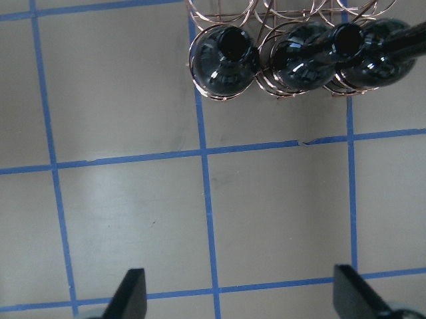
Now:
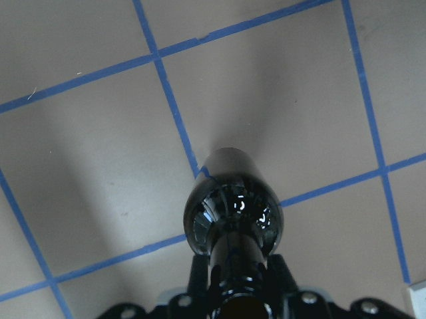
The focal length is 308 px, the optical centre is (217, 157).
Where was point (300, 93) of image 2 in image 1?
[159, 216]
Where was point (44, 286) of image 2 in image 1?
out of view
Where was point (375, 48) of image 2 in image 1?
[222, 196]
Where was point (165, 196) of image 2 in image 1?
[40, 269]
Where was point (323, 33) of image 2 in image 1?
[183, 177]
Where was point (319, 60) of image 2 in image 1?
[177, 196]
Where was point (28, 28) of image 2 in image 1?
out of view
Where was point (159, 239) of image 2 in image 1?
[30, 301]
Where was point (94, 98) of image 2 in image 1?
[2, 186]
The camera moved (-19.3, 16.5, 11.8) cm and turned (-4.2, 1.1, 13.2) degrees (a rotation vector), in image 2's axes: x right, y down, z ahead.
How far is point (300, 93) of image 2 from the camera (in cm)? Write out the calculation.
Same point in image 1: (159, 216)
Lens distortion: small
Without the rotation = (159, 216) rotated by (4.2, -1.1, -13.2) degrees = (166, 205)
Disparity in x = 166 - 300 = -134 px
Pixels from centre = 166 - 217 = -51 px
Depth = (focal length · move right - pixels from centre · move ahead) / disparity = (308 · (-19.3) - (-51) · 11.8) / (-134) = (-5944.4 - (-601.8)) / (-134) = -5342.6 / (-134) = 39.9 cm
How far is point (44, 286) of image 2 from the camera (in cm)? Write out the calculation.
Same point in image 1: out of view, so can't triangulate
Depth by eye ≈ 42.6 cm
